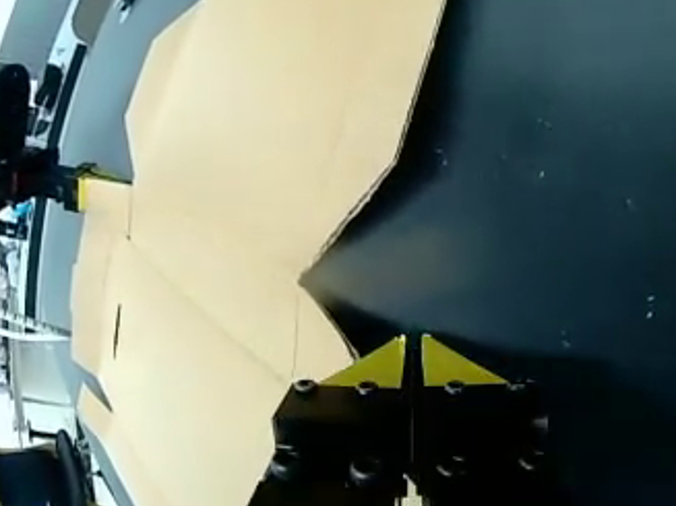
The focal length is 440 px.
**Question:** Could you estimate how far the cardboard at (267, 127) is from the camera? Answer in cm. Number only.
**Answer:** 16.8

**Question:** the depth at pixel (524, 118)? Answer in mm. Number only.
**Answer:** 97

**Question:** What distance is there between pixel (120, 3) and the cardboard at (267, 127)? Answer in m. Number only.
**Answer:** 0.479

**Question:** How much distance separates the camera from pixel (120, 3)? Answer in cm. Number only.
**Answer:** 45.9

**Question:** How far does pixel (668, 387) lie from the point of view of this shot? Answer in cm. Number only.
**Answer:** 6.9

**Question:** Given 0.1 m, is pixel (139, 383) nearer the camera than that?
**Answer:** No

